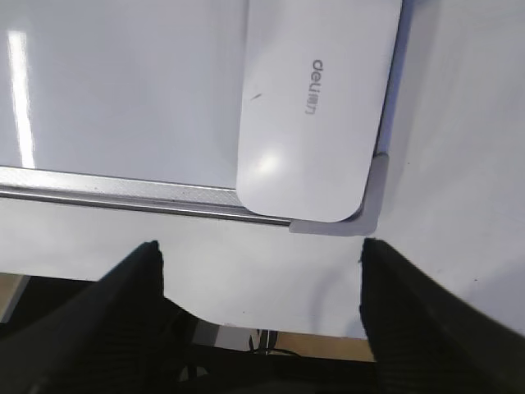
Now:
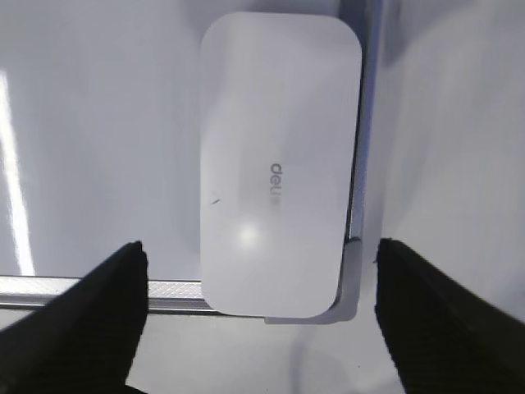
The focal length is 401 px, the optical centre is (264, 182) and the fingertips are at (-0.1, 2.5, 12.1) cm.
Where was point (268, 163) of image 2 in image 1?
[310, 59]
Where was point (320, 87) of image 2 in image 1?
out of view
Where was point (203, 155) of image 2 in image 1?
[248, 49]
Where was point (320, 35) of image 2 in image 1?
out of view
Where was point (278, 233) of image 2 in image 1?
[313, 133]
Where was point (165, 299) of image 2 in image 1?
[196, 203]
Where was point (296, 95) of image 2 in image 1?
out of view
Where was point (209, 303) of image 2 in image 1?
[242, 199]
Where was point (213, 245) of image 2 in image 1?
[251, 141]
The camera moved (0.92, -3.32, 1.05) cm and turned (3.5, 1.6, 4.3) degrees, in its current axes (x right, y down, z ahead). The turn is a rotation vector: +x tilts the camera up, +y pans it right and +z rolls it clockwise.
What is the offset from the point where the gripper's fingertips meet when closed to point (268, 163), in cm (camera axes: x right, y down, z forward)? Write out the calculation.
In image 1: (310, 59)
Lens distortion: small
Without the rotation = (310, 59) rotated by (-3.5, -1.6, -4.3) degrees = (290, 83)
Shift in y = 83 - 163 = -80 px
Pixels from centre = 83 - 182 = -99 px
Depth = (focal length × move down - pixels from centre × move ahead) / shift = (401 × (-3.32) - (-99) × 1.05) / (-80) = (-1331.32 - (-103.95)) / (-80) = -1227.37 / (-80) = 15.3 cm
Right of the camera = (x - centre x) × depth / focal length = (268 - 264) × 15.3 / 401 = 0.2 cm
Down from the camera = (y - centre y) × depth / focal length = (163 - 182) × 15.3 / 401 = -0.7 cm
From the fingertips = (right, down, depth) - fingertips = (0.2, -0.7, 15.3) - (-0.1, 2.5, 12.1) = (0.3, -3.2, 3.2) cm
Between the fingers? no
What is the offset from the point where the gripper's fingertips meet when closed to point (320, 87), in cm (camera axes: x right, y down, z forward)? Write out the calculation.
In image 1: out of view, so can't triangulate
Depth by eye ≈ 15.3 cm
Right of the camera = (x - centre x) × depth / focal length = (320 - 264) × 15.3 / 401 = 2.1 cm
Down from the camera = (y - centre y) × depth / focal length = (87 - 182) × 15.3 / 401 = -3.6 cm
From the fingertips = (right, down, depth) - fingertips = (2.1, -3.6, 15.3) - (-0.1, 2.5, 12.1) = (2.2, -6.1, 3.2) cm
Between the fingers? no
